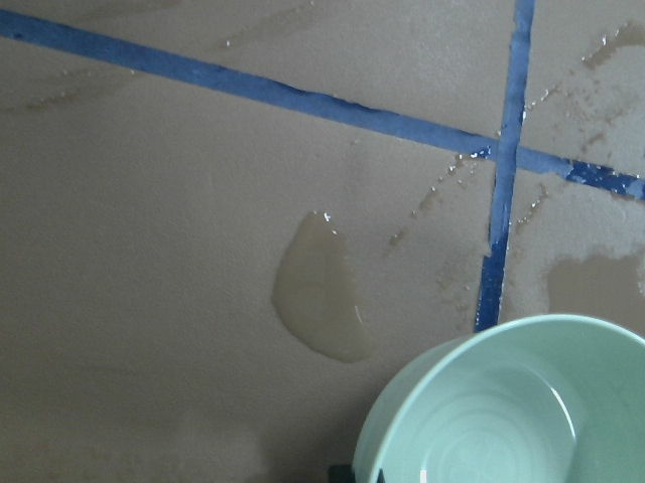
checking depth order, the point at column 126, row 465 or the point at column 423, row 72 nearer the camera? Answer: the point at column 126, row 465
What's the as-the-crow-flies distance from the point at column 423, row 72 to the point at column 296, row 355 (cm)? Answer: 12.8 centimetres
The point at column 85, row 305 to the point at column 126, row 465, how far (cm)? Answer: 5.7 centimetres
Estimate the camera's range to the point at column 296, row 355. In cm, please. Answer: 17.6 centimetres
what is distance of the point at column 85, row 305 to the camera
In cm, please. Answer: 16.2 centimetres
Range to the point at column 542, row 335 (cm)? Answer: 17.0 centimetres
